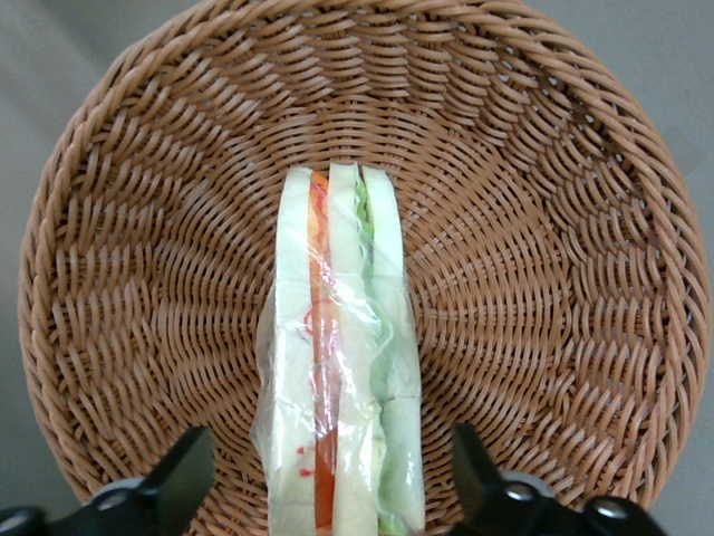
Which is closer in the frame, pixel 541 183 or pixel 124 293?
pixel 541 183

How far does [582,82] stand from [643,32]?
9.5 cm

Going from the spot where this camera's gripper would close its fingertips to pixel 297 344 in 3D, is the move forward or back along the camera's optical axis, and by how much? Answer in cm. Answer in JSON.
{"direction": "back", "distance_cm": 2.7}

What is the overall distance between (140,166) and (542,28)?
0.584ft

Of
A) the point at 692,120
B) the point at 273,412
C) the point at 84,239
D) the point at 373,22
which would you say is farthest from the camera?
the point at 692,120

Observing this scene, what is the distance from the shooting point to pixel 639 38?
216mm

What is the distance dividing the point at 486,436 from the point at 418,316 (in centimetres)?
7.2

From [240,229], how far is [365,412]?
12.9cm

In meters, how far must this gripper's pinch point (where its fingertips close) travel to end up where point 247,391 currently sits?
0.085

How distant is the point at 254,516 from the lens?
0.758ft

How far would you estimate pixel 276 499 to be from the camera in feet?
0.409

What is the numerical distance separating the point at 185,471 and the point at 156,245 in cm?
13.5

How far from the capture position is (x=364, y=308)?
0.471 feet

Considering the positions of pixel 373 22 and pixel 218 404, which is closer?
pixel 373 22

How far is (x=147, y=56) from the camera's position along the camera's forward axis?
0.171 m

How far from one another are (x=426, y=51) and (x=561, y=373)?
6.37 inches

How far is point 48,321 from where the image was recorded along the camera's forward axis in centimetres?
19.1

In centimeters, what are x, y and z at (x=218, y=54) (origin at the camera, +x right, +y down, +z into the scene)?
(-5.9, -9.1, 17.7)

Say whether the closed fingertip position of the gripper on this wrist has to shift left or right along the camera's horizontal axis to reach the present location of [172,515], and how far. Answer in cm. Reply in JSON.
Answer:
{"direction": "left", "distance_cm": 3.9}

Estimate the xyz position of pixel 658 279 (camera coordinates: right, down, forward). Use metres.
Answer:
(0.119, 0.002, 0.171)

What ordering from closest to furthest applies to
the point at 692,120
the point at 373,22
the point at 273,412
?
the point at 273,412, the point at 373,22, the point at 692,120

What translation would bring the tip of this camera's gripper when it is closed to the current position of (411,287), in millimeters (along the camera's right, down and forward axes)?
(38, -46, 57)

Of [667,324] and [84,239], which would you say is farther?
[84,239]

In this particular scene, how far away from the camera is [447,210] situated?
0.216 metres

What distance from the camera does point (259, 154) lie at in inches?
8.40

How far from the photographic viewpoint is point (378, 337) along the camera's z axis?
0.141 m

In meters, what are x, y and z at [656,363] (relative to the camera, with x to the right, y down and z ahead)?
(0.120, 0.036, 0.175)
